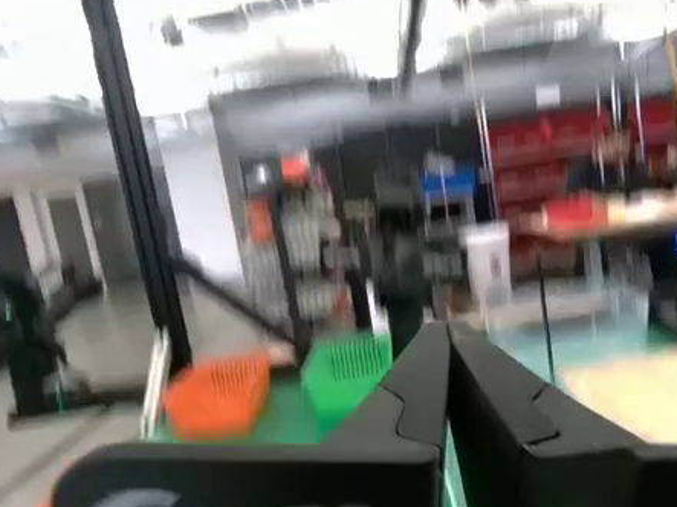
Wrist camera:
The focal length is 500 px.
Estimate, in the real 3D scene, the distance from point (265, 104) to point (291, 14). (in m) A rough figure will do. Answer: 0.88 m
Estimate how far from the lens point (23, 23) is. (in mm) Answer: 3676 mm
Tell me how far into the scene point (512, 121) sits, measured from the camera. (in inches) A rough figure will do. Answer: 162 in
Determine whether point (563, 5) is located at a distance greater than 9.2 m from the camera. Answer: no
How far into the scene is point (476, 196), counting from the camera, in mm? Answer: 4231 mm
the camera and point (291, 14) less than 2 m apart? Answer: no
